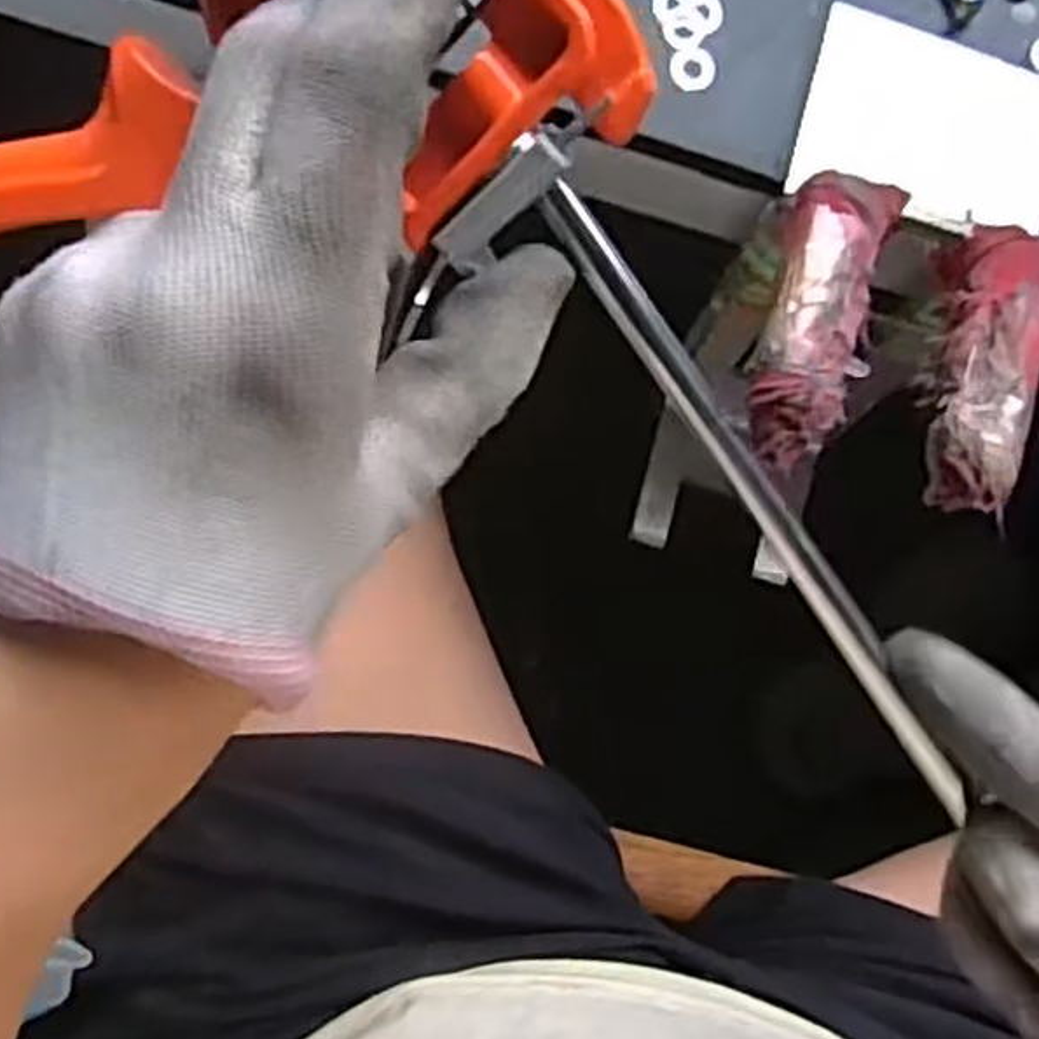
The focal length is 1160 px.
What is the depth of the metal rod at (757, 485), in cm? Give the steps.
Opposite edges: (550, 190), (967, 810)
True span ~ 15.2 cm
Span in pixels = sqrt((967 - 550)**2 + (810 - 190)**2) = 747 px
Distance from the camera = focal length * true span / span in pixels = 1160 * 15.2 / 747 = 23.6 cm
